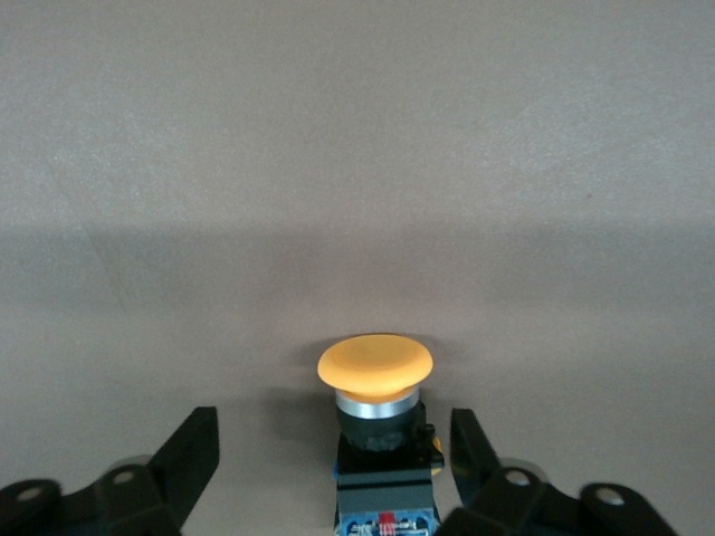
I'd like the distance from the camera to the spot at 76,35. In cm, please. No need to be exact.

15 cm

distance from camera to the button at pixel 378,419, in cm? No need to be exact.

14 cm

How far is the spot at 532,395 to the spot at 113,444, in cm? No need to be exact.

17 cm

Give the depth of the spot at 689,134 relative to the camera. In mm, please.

150 mm

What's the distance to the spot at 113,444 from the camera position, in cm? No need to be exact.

17 cm

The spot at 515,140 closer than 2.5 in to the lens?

no

